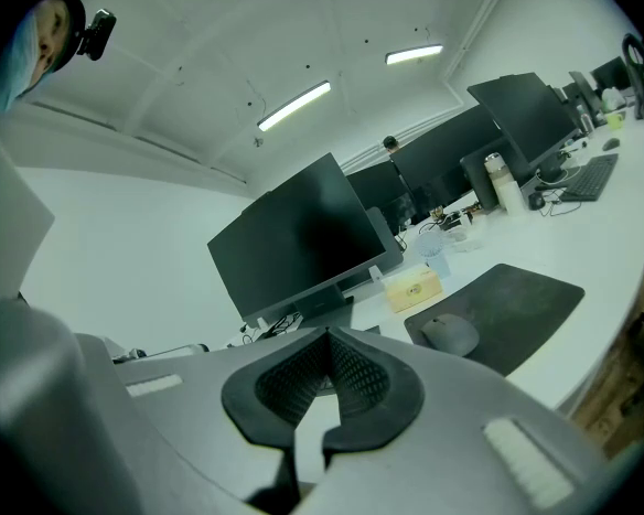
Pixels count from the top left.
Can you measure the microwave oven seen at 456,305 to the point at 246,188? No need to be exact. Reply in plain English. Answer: The camera can't see the microwave oven from here.
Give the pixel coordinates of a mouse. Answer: 449,333
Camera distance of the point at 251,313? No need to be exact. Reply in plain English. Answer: From the viewpoint of this photo, the point at 251,313 is 2 ft away.
